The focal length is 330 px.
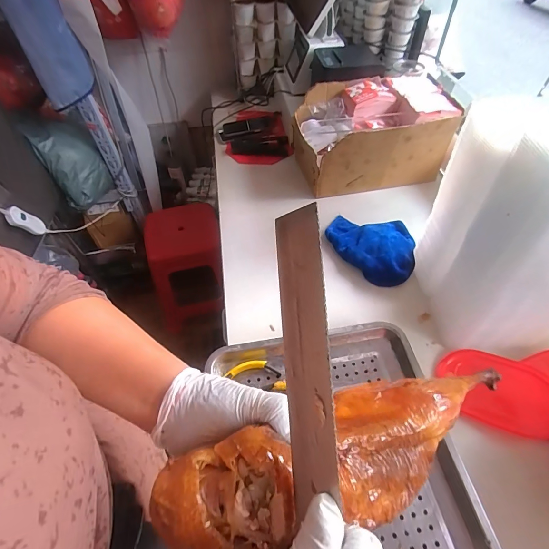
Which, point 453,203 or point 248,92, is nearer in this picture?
point 453,203

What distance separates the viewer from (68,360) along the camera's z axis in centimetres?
28.4

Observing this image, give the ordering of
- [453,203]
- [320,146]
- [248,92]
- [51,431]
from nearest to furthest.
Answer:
[51,431] < [453,203] < [320,146] < [248,92]

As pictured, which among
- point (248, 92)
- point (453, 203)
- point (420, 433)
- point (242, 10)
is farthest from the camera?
point (248, 92)

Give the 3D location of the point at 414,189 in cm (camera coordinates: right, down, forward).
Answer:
(36.3, -22.1, 85.1)

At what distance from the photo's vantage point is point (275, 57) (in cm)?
106.6

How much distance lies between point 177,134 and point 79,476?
1.433m

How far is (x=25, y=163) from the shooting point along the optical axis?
109.4 cm

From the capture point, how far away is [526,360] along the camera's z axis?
548mm

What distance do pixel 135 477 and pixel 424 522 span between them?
1.186 ft

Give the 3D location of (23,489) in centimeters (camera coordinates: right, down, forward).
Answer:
(-13.1, 11.2, 17.0)

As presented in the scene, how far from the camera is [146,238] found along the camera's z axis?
1.230 meters

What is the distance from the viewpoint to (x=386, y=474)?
22.8 centimetres

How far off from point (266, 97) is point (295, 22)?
220mm

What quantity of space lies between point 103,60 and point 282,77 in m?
0.574

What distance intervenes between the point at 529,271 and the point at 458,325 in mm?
173

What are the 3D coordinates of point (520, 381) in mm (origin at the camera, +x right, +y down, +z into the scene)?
(391, 171, 520)

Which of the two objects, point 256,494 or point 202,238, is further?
point 202,238

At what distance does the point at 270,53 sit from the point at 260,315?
88.8 cm

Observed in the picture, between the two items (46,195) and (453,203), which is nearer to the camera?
(453,203)

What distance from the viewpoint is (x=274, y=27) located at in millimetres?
982

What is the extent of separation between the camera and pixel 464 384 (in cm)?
29.0

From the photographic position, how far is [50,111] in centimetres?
107.7
